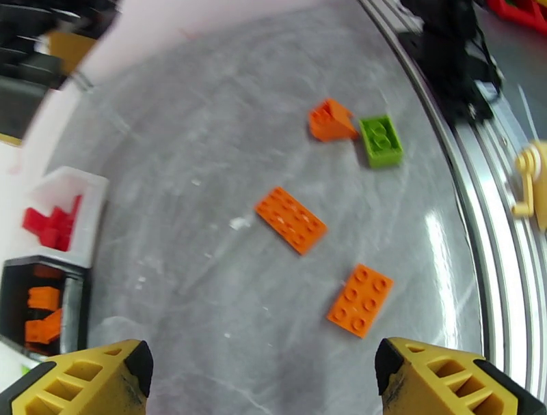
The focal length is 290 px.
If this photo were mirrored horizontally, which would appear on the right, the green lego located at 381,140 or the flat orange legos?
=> the flat orange legos
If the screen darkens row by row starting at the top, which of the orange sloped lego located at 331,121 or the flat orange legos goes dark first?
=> the orange sloped lego
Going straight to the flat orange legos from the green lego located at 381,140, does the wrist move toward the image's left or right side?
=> left
